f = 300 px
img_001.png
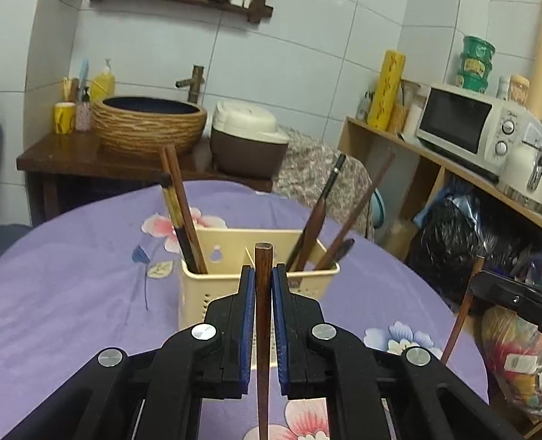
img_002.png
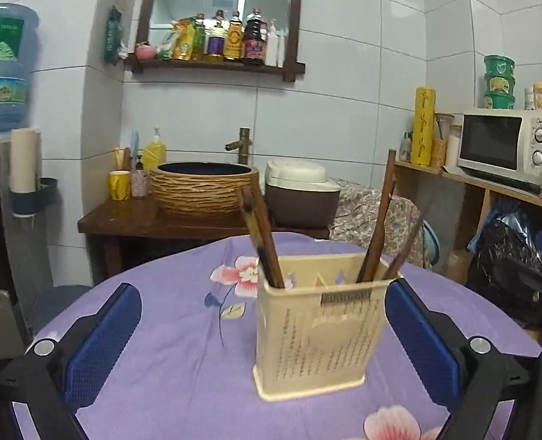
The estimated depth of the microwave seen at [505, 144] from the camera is 809 millimetres.
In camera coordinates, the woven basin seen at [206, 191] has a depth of 879 millimetres.
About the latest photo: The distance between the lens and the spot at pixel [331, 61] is 1236 millimetres.
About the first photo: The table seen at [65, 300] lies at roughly 320 millimetres from the camera.
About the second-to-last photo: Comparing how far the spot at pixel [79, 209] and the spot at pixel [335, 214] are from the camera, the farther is the spot at pixel [335, 214].
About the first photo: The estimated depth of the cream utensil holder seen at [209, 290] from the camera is 235 millimetres.
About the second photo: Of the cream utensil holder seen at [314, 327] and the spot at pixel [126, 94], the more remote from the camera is the spot at pixel [126, 94].
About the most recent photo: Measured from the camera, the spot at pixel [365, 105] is 1325 millimetres away.
